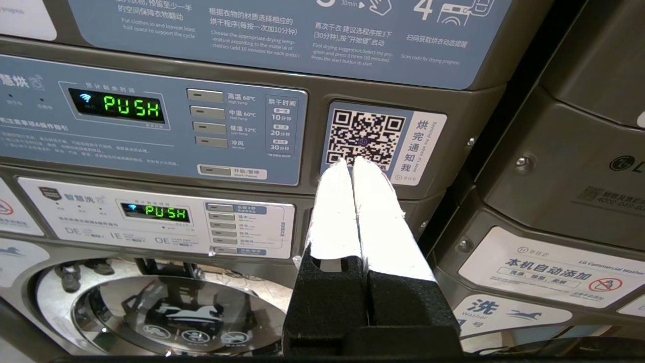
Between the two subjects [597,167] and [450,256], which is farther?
[450,256]

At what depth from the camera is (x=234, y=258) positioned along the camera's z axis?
0.417 metres

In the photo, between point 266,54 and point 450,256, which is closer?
point 266,54

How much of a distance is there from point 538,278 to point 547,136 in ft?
0.676

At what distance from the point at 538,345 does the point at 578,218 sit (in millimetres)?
338

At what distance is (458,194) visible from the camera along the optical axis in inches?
15.79

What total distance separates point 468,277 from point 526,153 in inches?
7.59

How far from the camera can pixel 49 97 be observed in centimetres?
25.5

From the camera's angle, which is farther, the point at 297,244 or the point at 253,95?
the point at 297,244

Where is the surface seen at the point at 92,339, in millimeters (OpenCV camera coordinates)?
(-459, 314, 641)

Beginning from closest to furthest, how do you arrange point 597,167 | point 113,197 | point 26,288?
1. point 597,167
2. point 113,197
3. point 26,288

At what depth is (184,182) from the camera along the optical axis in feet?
1.050

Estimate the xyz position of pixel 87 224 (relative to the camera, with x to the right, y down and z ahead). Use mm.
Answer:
(-272, 50, 373)

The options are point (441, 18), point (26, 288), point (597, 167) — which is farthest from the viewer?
point (26, 288)

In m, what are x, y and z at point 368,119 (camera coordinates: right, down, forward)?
(0.037, -0.052, 0.277)

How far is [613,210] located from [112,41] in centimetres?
44.8

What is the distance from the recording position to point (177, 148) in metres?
0.289

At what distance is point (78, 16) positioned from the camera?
0.699 feet

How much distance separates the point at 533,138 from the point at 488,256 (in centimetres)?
16.1

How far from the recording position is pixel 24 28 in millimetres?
219

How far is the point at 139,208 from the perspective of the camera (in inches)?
13.73

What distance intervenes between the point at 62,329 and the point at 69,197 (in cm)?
44.4

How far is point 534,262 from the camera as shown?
38.0 centimetres
